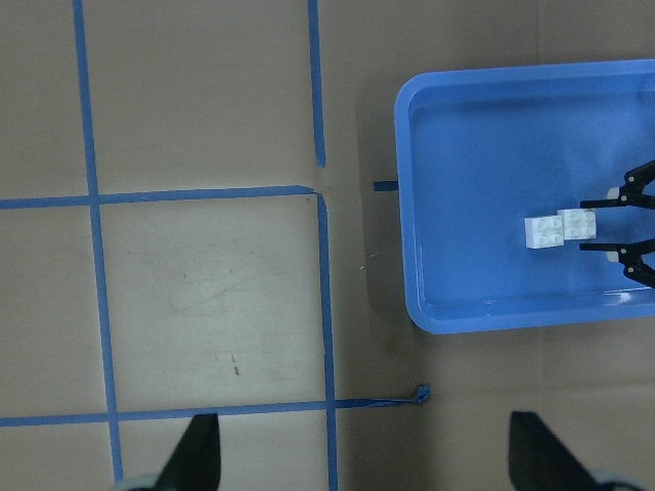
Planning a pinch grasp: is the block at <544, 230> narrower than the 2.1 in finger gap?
yes
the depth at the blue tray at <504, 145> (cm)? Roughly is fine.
about 51 cm
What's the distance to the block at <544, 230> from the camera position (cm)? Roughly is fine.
about 50 cm
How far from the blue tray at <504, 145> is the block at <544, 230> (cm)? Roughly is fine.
about 10 cm
